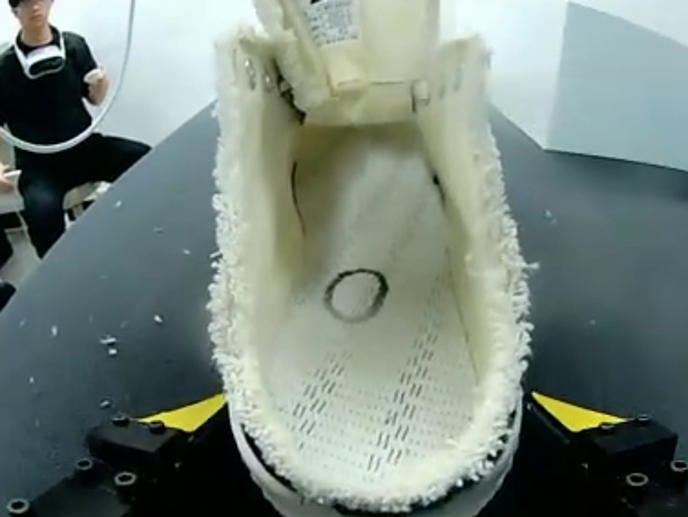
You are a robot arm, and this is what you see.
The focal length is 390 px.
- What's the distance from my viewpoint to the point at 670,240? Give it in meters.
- roughly 0.188 m
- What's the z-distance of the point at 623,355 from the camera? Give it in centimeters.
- roughly 12.2 cm
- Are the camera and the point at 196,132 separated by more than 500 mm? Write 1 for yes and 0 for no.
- 0
